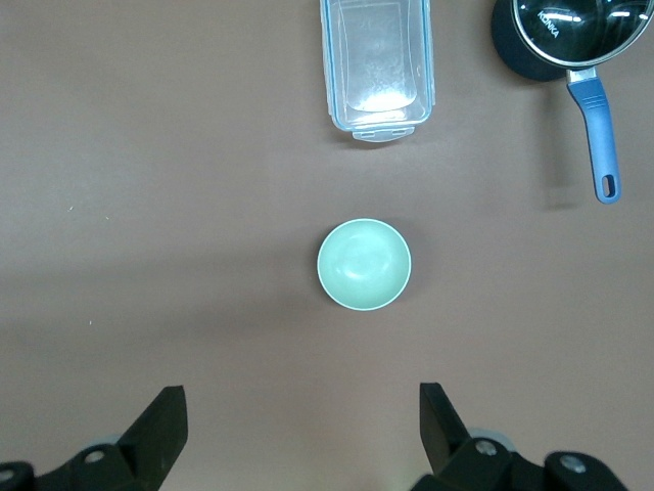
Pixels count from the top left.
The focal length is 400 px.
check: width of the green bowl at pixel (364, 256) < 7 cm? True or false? false
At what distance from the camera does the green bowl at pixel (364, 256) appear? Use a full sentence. The camera is separated from the green bowl at pixel (364, 256) by 24.2 in.
